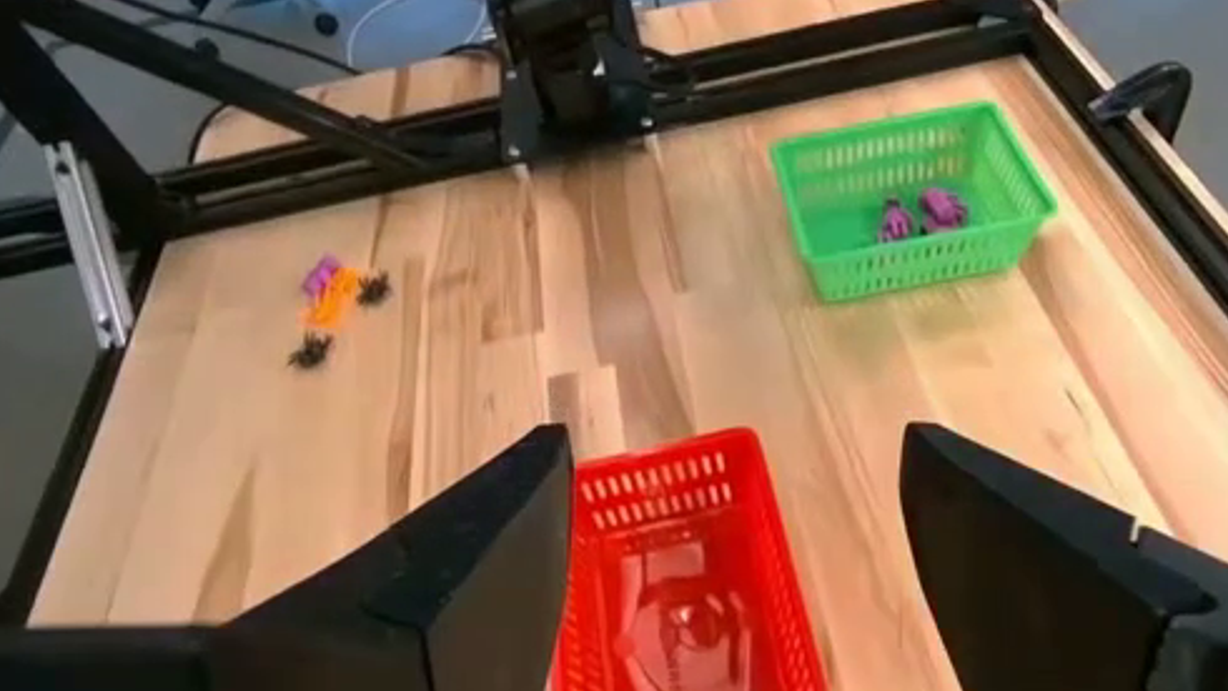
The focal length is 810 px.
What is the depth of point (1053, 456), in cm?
43.5
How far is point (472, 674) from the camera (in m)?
0.067
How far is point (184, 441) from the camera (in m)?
0.532
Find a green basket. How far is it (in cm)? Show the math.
Position in the image: (860, 166)
Edge pixels: (792, 223), (1038, 177)
Size in pixels = sqrt((1038 - 792)**2 + (223 - 177)**2) = 250 px
True size ~ 15.9 cm
Depth = focal length * true size / size in pixels = 810 * 15.9 / 250 = 51.5 cm
